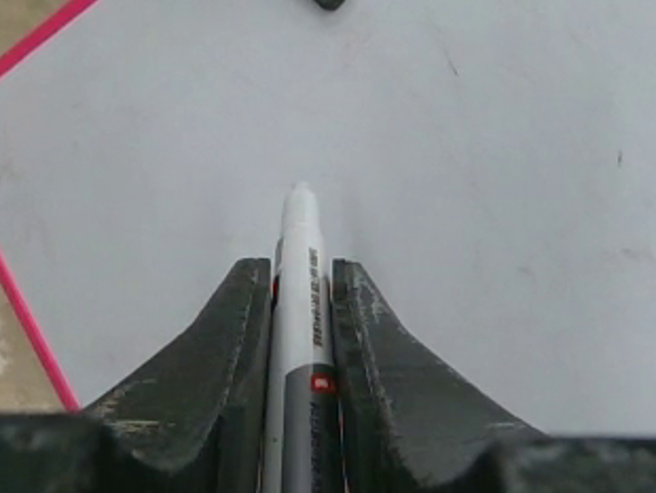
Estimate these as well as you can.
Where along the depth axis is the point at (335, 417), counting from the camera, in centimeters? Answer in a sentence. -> The point at (335, 417) appears at a camera distance of 11.3 cm.
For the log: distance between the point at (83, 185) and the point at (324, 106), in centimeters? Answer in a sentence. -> The 3D distance between the point at (83, 185) and the point at (324, 106) comes to 8.7 cm.
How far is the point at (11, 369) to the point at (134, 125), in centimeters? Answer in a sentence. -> The distance from the point at (11, 369) to the point at (134, 125) is 15.3 cm.
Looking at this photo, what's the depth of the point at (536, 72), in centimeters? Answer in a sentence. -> In camera coordinates, the point at (536, 72) has a depth of 23.3 cm.
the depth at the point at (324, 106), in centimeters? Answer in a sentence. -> The distance from the camera to the point at (324, 106) is 25.1 cm.
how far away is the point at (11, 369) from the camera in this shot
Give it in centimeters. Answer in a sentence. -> The camera sees the point at (11, 369) at a depth of 36.5 cm.
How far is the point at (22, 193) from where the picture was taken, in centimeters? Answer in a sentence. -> The point at (22, 193) appears at a camera distance of 28.3 cm.
